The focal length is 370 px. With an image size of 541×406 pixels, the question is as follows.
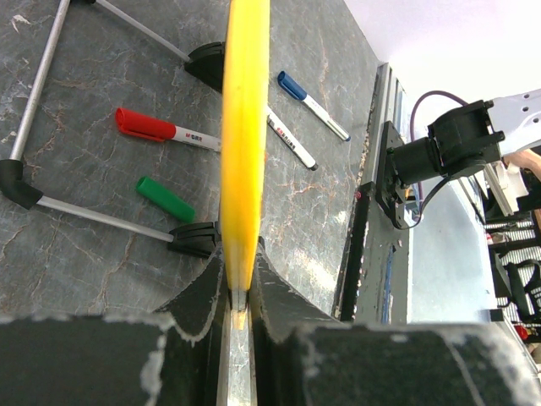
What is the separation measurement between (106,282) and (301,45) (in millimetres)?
399

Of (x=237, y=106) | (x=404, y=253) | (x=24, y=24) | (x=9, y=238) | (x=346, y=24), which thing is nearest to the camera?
(x=237, y=106)

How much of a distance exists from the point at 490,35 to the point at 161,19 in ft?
2.216

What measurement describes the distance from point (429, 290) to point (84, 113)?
1.799 ft

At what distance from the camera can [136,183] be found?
0.226 m

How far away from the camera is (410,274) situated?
1.757 ft

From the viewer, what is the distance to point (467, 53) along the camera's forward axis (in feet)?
2.437

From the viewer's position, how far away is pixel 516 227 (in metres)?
3.877

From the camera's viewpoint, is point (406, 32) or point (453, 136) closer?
point (453, 136)

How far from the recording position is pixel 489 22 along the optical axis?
695mm

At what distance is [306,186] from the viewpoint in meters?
0.386

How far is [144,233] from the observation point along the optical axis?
219mm

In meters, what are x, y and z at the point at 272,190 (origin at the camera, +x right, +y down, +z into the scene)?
(0.001, -0.011, 0.337)

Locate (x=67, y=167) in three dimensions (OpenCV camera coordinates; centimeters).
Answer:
(-11.2, -2.0, 19.4)

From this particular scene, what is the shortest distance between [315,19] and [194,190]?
403 millimetres

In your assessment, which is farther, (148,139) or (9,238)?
(148,139)

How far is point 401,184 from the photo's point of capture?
0.578m

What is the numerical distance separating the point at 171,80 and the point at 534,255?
4.355m

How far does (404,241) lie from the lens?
548 mm

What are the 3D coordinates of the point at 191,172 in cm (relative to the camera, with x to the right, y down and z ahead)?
(-5.8, -2.3, 26.5)

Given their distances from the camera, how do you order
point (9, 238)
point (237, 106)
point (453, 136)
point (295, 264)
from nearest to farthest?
1. point (237, 106)
2. point (9, 238)
3. point (295, 264)
4. point (453, 136)

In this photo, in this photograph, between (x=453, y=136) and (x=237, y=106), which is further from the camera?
(x=453, y=136)

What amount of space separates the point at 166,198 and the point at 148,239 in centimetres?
2.9
